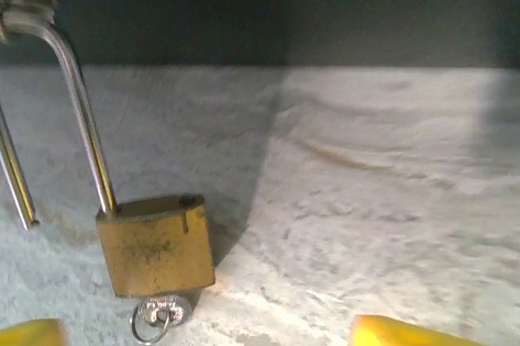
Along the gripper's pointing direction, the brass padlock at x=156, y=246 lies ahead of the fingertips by 3 cm.
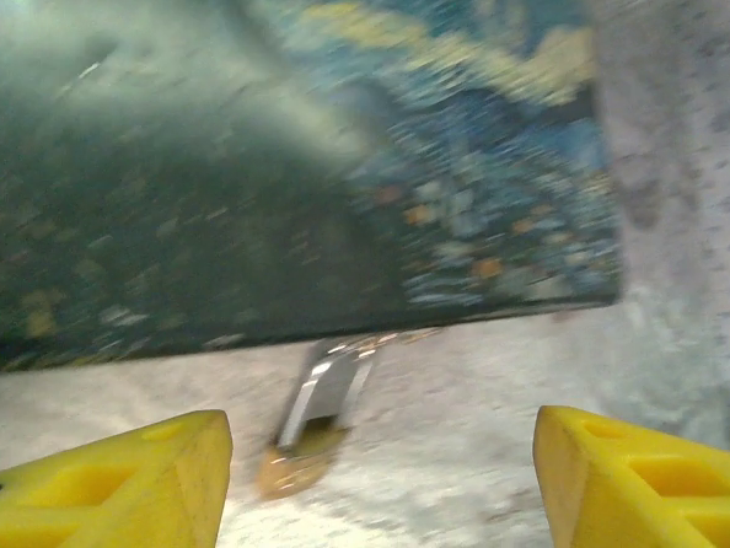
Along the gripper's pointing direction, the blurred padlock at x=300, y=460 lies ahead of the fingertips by 4 cm.
